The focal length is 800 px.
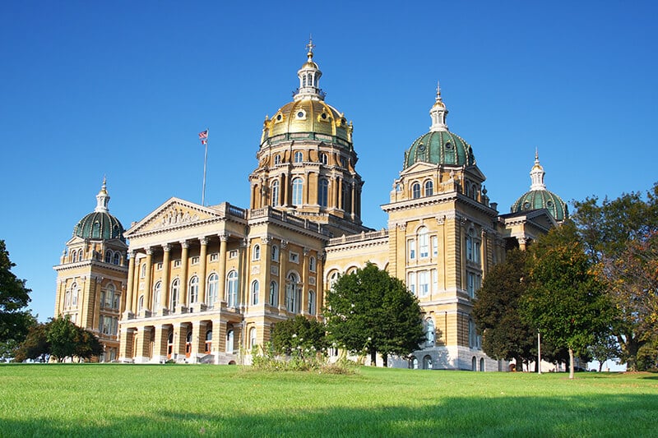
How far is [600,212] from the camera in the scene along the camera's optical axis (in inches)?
2375

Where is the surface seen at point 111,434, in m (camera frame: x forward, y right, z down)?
(12.06, -3.26, 3.23)

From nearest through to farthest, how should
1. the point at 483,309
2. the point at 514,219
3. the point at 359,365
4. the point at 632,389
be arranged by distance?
1. the point at 632,389
2. the point at 359,365
3. the point at 483,309
4. the point at 514,219

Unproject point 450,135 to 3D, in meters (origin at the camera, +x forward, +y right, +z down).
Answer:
(77.81, 11.73, -8.11)

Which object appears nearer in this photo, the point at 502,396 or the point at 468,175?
the point at 502,396

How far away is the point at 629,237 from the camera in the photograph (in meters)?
57.6

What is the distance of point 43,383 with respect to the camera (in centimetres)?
2547

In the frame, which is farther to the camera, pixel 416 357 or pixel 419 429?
pixel 416 357

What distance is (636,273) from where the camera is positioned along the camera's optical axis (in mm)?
45562

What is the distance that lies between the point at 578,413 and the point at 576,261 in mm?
36226

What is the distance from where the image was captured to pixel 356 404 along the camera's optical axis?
1747cm

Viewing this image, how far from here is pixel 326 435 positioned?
12.1m

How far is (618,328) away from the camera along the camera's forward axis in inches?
2163

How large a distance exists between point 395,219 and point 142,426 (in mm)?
64030

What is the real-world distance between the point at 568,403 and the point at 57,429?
474 inches

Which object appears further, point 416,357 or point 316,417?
point 416,357

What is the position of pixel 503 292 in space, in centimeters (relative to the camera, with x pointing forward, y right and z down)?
(6500, 1412, 598)

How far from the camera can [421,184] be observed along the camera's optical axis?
7556cm

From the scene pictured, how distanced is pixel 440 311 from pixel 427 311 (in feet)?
4.87

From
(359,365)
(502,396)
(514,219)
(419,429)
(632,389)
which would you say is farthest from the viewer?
(514,219)

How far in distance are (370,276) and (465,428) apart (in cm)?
5370

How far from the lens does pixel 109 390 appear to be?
21625 mm

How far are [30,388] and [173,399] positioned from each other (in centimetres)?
643
